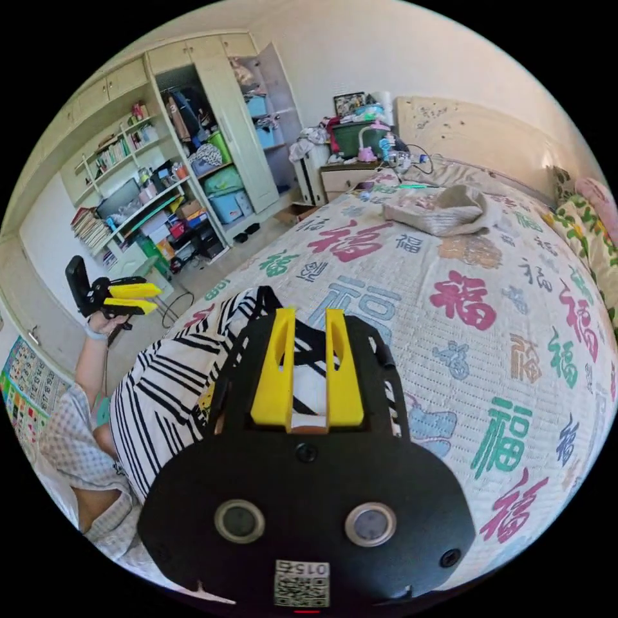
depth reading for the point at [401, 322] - 27.0 centimetres.
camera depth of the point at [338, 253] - 42.9 centimetres.
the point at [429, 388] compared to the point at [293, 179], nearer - The point at [429, 388].
